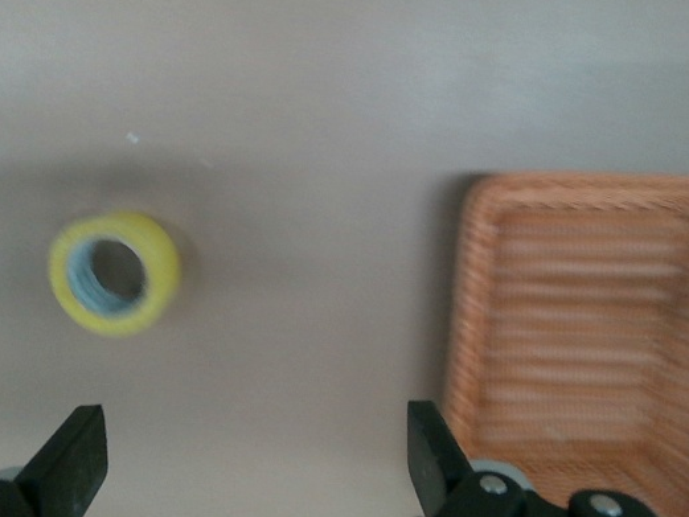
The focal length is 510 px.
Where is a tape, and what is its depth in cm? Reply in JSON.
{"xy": [107, 312], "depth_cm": 46.9}
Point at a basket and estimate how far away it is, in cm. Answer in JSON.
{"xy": [581, 365], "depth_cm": 49.1}
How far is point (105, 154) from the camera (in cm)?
47.7
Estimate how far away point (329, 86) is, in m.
0.45
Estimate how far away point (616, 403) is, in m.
0.50
